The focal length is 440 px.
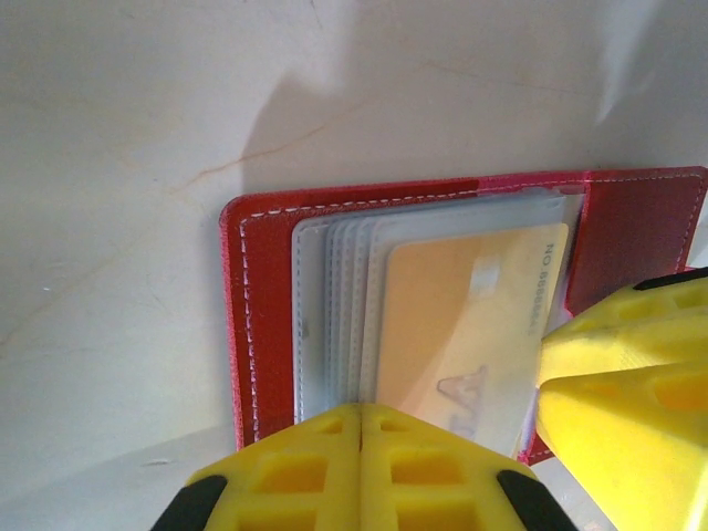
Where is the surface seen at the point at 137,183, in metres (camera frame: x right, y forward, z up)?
(-0.033, 0.067, 0.013)

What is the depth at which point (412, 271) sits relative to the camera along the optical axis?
8.5cm

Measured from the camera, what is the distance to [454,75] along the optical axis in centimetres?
9.0

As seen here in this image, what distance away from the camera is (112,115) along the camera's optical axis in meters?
0.062

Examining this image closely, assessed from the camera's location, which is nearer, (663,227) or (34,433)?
(34,433)

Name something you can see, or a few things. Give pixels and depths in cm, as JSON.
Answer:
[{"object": "tan-orange credit card", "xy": [465, 321], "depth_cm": 9.7}]

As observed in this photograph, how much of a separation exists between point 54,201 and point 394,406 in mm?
74

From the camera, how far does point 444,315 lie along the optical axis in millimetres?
93

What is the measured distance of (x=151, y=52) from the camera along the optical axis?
6.2 cm

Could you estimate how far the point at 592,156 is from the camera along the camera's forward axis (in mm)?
123

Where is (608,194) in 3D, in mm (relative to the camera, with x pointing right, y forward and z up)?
(72, 122, 20)

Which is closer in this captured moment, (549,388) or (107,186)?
(107,186)

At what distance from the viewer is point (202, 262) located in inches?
3.00

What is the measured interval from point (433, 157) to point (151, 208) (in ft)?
0.188

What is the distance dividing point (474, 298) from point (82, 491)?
0.085 m

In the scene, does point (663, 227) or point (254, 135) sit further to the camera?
point (663, 227)

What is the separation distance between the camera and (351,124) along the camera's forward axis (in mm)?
82

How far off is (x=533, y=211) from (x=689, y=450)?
0.170ft
